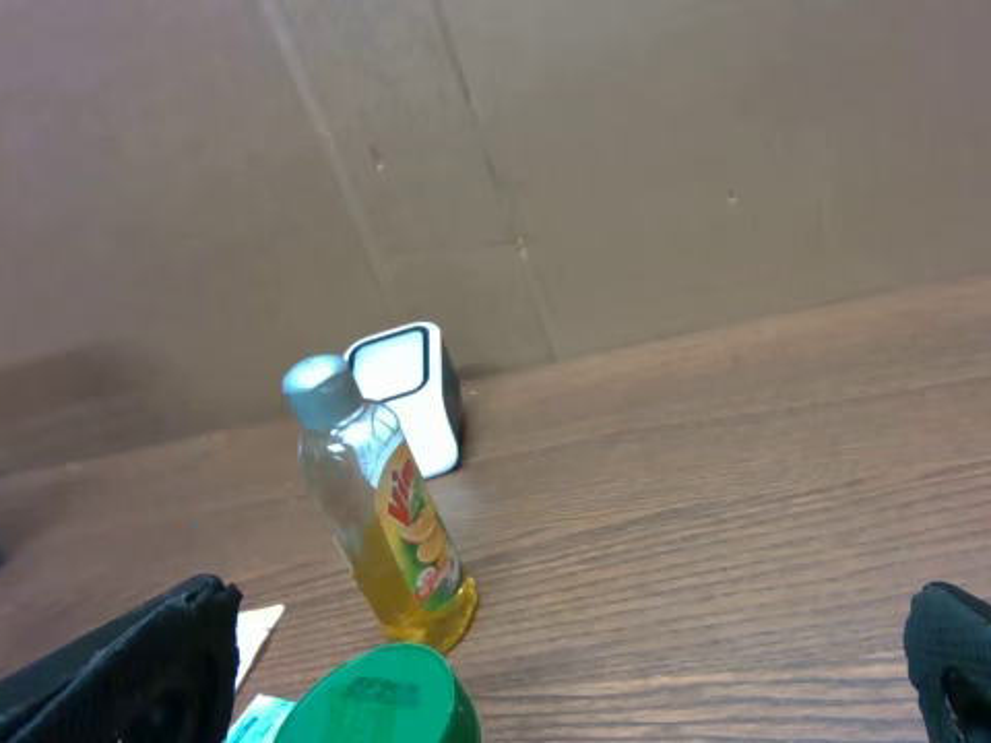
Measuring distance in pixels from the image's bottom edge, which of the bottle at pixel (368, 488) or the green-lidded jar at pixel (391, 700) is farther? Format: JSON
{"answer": "the bottle"}

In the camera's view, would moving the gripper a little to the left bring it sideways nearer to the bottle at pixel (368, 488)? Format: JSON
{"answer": "yes"}

